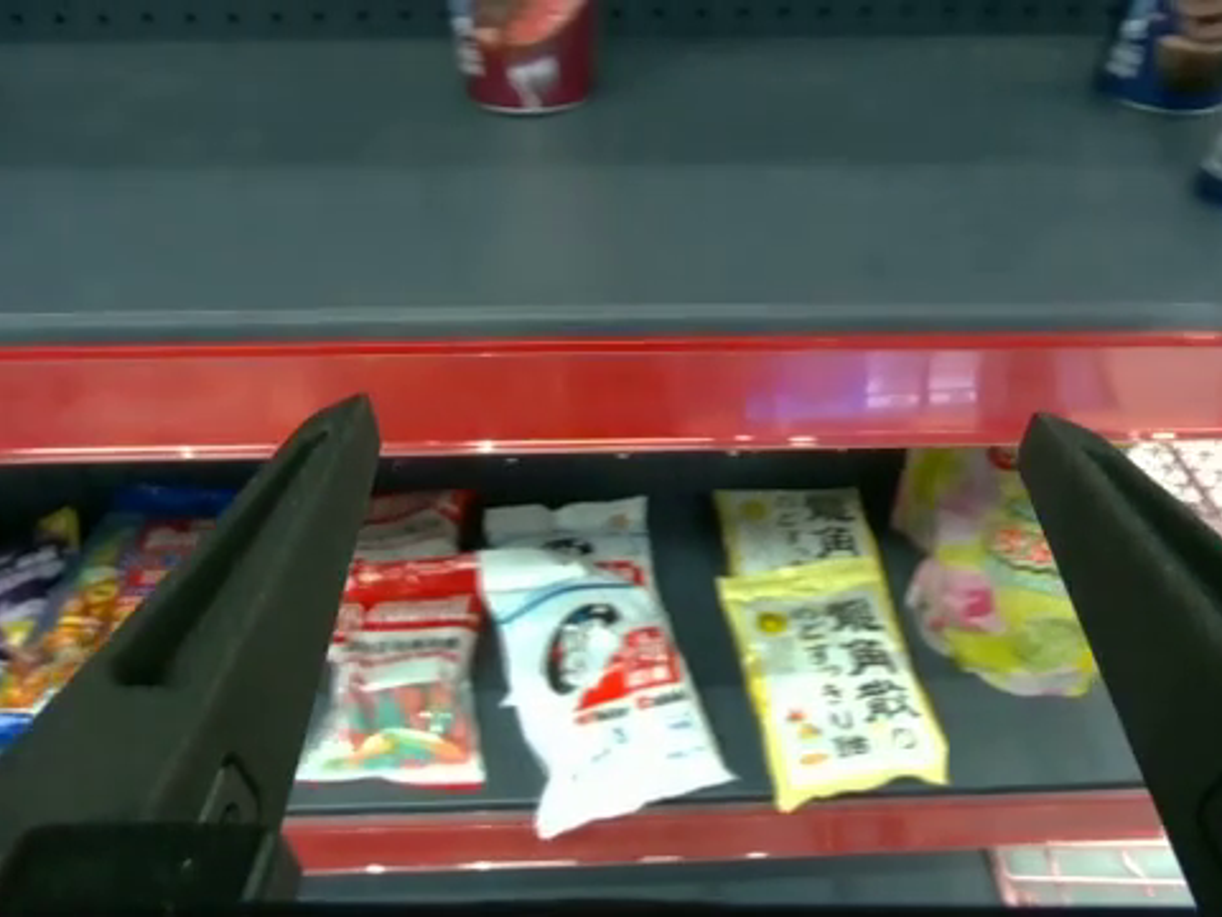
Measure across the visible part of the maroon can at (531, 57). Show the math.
Physical size: about 6.4 cm
Edges: (459, 57), (591, 57)
Size in pixels = 591 - 459 = 132 px
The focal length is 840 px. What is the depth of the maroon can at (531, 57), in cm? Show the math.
Depth = focal length * physical size / size in pixels = 840 * 6.4 / 132 = 40.7 cm
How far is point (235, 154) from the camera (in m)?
0.380
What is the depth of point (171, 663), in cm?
8.1
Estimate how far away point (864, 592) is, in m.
0.677
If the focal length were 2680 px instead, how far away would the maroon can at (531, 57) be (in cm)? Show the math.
Depth = focal length * physical size / size in pixels = 2680 * 6.4 / 132 = 129.9 cm
